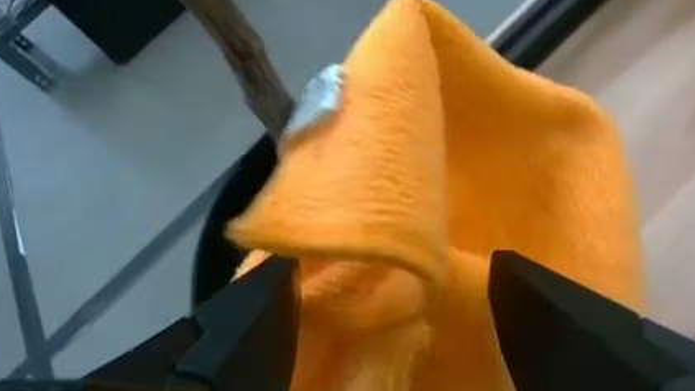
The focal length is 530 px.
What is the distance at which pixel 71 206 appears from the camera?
2089 mm

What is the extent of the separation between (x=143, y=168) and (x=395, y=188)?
2.083 meters

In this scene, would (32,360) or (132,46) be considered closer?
(32,360)

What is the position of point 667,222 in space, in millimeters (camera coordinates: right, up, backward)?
(129, -11, -213)

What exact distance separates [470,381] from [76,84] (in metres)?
2.930

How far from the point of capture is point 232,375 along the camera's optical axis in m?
0.064

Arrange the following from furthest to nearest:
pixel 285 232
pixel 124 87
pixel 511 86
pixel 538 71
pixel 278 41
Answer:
pixel 124 87
pixel 278 41
pixel 538 71
pixel 511 86
pixel 285 232

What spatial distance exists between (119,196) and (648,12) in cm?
199.9

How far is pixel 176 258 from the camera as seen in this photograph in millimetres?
1689

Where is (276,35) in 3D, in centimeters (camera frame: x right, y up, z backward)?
(-27.6, 62.3, -204.8)

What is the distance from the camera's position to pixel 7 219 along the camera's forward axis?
2233 millimetres

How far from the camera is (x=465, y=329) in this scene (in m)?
0.114

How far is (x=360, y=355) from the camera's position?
0.334 ft

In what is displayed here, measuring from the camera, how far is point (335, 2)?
6.540 feet

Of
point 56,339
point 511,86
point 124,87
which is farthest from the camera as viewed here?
point 124,87

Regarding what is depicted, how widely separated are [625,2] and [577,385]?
10.58 inches

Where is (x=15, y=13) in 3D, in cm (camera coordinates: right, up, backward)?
(-172.3, 94.3, -270.7)

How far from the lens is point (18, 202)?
2.262 m

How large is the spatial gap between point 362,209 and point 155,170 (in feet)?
6.655

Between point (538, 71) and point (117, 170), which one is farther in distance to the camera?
point (117, 170)

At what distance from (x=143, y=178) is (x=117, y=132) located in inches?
15.36

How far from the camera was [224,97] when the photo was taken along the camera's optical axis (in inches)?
80.17

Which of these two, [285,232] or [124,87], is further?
[124,87]
